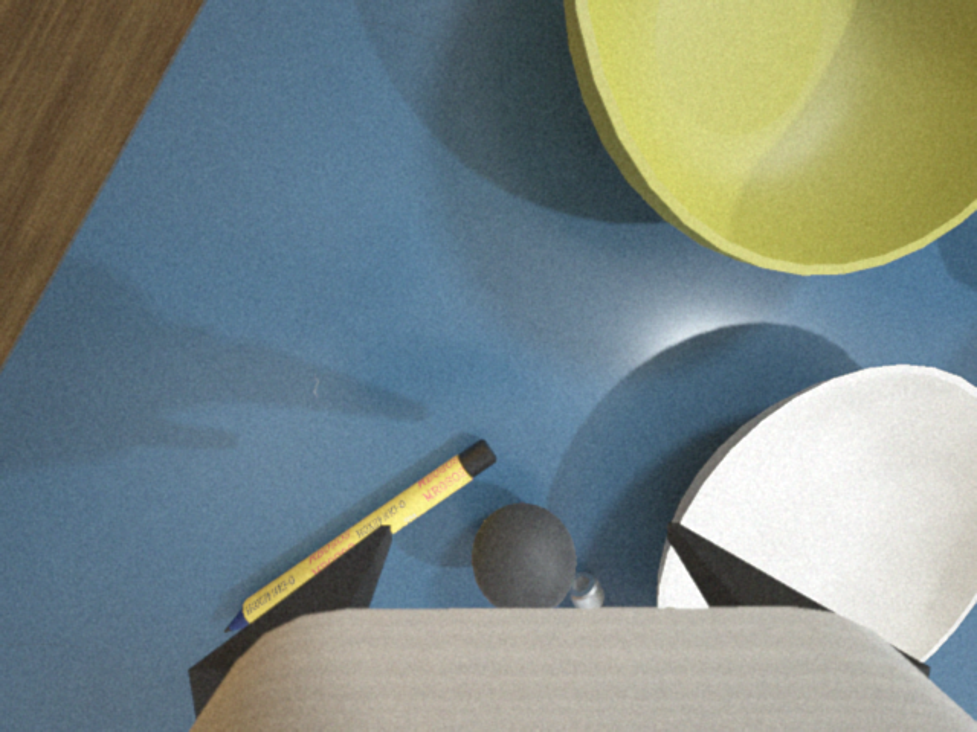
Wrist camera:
How much should the hand move up or down, in its own frame, to line up with the ball?
A. up 0.025 m
B. down 0.025 m

B

Distance and direction, both horizontal and vertical, from the gripper's aim to the surface at (455, 256)?
A. left 0.025 m, down 0.084 m
B. left 0.025 m, up 0.084 m
C. right 0.025 m, up 0.084 m
D. right 0.025 m, down 0.084 m

B

Is the bowl seen at (851, 502) leftward or rightward of the gripper?
A. left
B. right

B

Measured only along the gripper's pointing direction, how far away from the fingertips is the marker?
A. 0.041 m
B. 0.009 m
C. 0.004 m
D. 0.019 m

A

